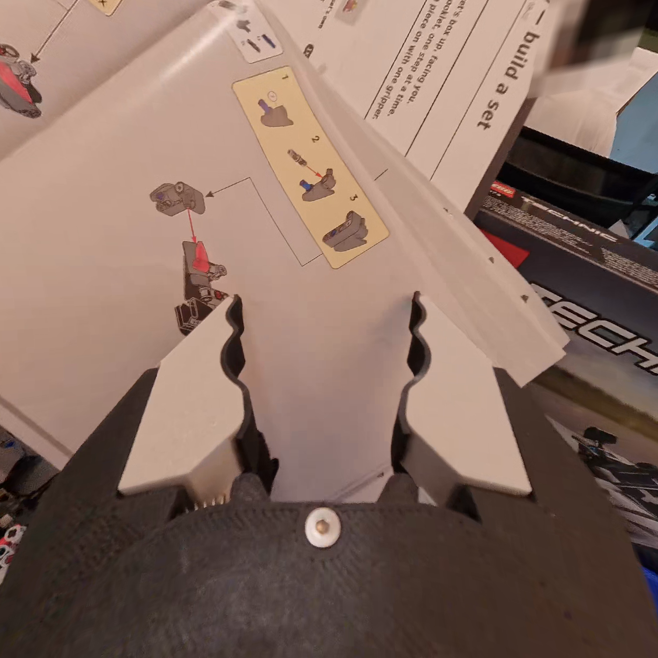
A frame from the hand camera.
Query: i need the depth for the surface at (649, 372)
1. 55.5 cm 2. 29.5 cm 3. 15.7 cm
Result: 3
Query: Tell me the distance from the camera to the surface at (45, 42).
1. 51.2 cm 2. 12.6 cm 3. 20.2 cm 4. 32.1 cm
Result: 2
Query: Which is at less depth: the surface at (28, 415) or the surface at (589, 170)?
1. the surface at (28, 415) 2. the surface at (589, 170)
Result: 1
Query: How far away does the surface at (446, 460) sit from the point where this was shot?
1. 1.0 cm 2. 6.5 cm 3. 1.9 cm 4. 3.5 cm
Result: 2
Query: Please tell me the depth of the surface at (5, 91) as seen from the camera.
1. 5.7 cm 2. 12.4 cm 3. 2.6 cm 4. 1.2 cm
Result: 2
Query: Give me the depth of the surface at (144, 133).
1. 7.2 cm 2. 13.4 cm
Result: 2
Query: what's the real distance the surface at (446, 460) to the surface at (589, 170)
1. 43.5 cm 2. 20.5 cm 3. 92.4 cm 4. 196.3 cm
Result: 3
